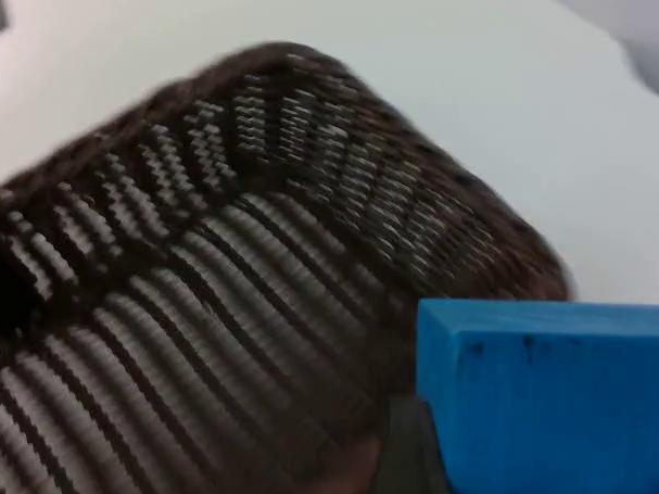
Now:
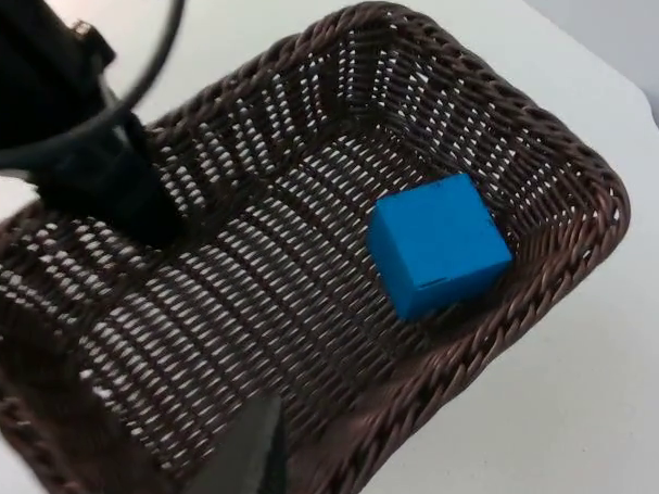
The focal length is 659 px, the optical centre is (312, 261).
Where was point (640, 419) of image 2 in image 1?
hidden
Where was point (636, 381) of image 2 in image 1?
hidden
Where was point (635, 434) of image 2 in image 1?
hidden
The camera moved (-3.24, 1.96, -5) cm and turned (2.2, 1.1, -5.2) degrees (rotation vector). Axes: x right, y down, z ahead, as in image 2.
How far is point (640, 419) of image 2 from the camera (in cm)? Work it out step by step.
In image 1: hidden, so can't triangulate
Depth ≈ 45.8 cm
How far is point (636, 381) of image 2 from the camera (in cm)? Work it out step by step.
In image 1: hidden, so can't triangulate
Depth ≈ 47.2 cm
